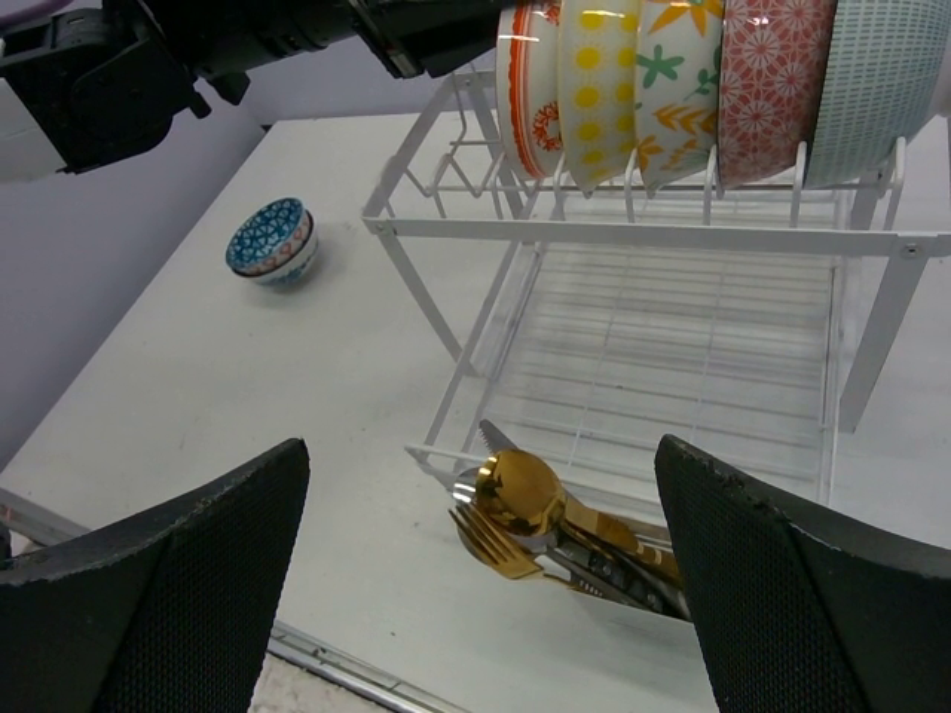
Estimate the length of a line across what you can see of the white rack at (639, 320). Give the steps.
Physical size ≈ 28.1 cm
Edge pixels: (397, 267), (889, 347)
Apparent size = √((889 − 397)² + (347 − 267)²) = 498 px
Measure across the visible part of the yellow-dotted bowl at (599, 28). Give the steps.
Physical size ≈ 3.2 cm
Edge pixels: (559, 93), (634, 95)
Apparent size = √((634 − 559)² + (95 − 93)²) = 75 px
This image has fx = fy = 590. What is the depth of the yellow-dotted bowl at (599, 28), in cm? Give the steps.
Distance = focal length × physical size ÷ apparent size = 590 × 3.2 ÷ 75 = 25.2 cm
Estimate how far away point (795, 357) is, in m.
0.486
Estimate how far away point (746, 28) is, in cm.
22.1
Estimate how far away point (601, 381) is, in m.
0.530
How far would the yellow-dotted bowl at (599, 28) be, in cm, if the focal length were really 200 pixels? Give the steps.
Distance = focal length × physical size ÷ apparent size = 200 × 3.2 ÷ 75 = 8.5 cm
